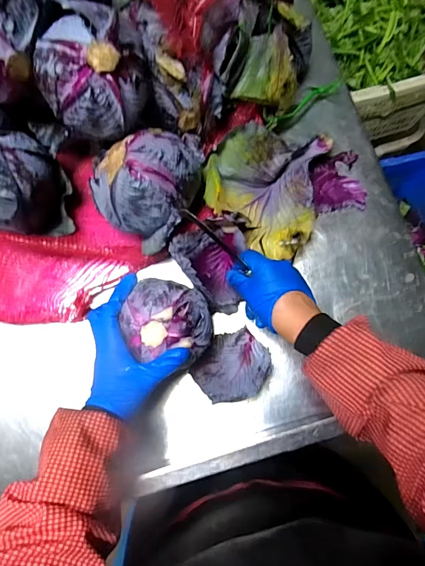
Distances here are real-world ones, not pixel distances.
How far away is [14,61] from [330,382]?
1.503 ft

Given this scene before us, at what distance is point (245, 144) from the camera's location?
467mm

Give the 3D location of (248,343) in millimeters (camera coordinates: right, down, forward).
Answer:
(47, 79, 476)

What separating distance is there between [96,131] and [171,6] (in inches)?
6.56

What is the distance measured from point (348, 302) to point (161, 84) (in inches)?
14.38

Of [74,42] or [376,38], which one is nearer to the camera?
[74,42]

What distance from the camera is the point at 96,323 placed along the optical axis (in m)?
0.418

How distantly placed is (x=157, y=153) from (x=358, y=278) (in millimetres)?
303

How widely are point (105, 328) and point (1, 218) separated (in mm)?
188

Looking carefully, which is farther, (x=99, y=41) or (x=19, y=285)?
(x=19, y=285)

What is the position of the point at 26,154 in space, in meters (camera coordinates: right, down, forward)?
(-0.223, -0.155, 0.442)

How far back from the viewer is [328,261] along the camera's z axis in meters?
0.500

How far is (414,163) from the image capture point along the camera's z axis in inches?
41.84

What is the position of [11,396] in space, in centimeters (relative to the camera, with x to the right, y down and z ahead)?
(-27.1, 15.3, 49.6)

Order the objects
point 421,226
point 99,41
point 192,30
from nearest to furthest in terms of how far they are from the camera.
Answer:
1. point 99,41
2. point 192,30
3. point 421,226

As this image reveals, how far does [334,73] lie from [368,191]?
184 mm

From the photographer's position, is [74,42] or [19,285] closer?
[74,42]

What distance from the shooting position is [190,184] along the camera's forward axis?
0.455 m

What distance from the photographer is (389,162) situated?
99.7 cm

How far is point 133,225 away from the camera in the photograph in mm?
455

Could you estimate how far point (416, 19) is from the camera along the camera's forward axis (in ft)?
2.786

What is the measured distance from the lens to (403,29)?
34.18 inches

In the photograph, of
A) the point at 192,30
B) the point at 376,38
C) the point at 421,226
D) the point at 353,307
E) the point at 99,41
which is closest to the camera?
the point at 99,41
